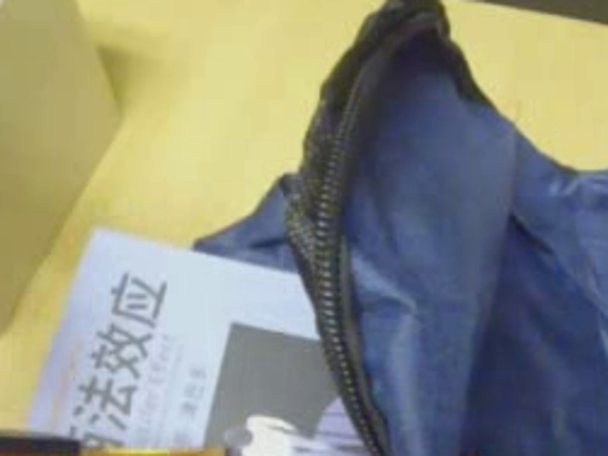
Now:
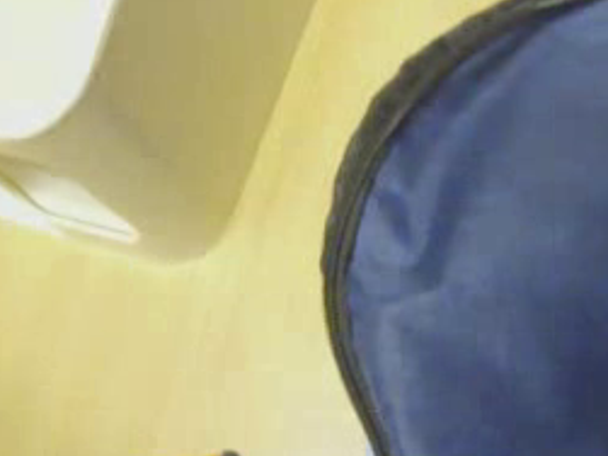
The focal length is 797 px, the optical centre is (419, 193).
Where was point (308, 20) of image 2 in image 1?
[84, 176]
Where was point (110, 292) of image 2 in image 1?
out of view
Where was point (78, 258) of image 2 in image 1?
out of view
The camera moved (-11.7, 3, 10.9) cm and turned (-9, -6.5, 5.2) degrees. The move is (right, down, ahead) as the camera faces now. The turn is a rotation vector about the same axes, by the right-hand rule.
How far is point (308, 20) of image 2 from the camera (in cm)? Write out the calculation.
Same point in image 1: (84, 176)
Lens distortion: too large to triangulate
Depth ≈ 43.2 cm
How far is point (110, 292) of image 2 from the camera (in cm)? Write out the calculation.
Same point in image 1: out of view, so can't triangulate
Depth ≈ 37.9 cm
